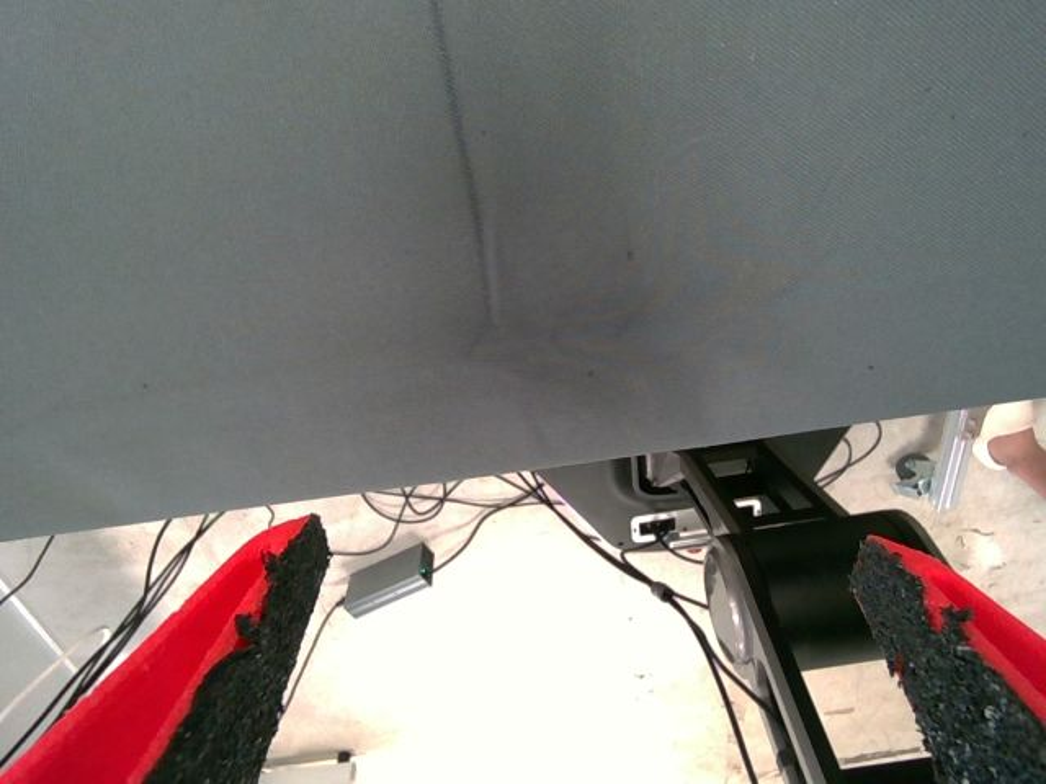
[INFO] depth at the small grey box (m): 1.4
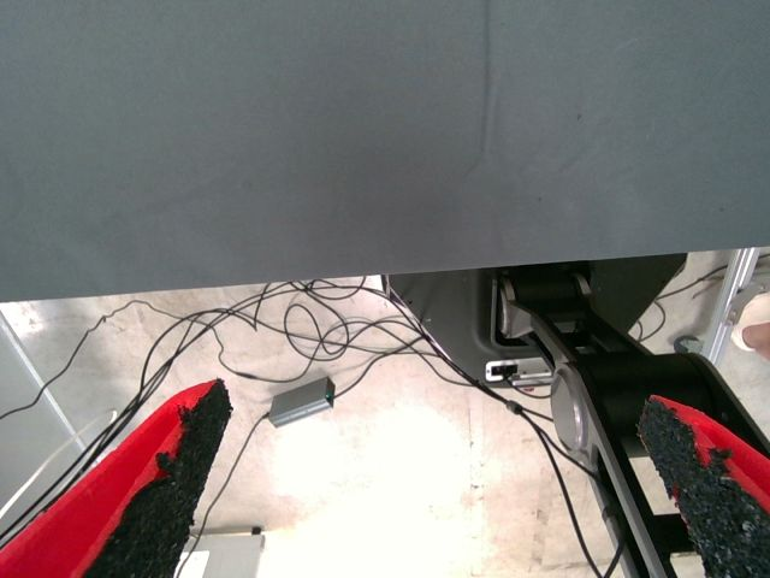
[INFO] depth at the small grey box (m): 1.4
